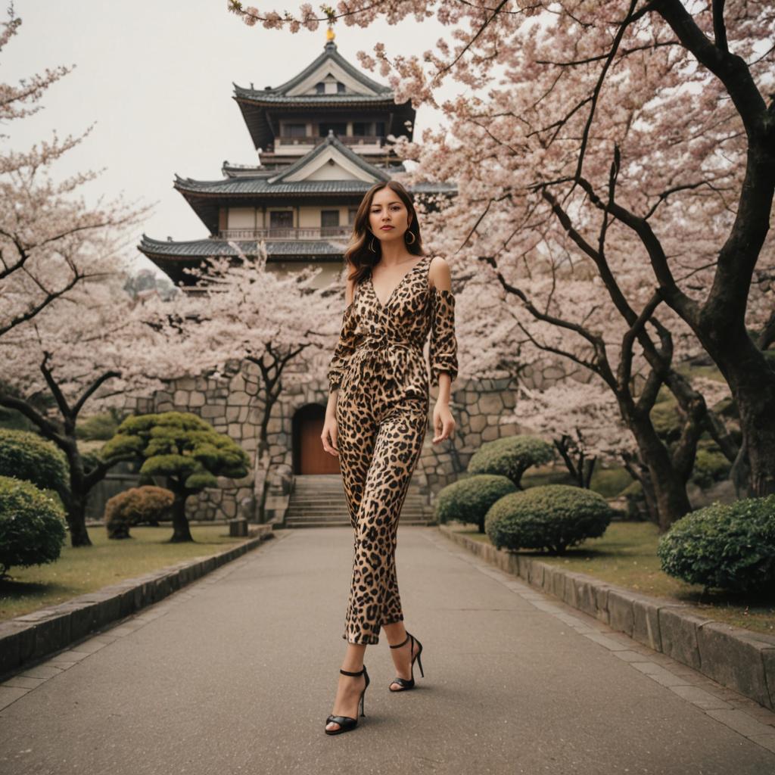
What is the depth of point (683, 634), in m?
3.68
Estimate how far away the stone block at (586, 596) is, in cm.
527.1
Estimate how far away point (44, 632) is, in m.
3.84
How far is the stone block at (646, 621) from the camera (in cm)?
410.5
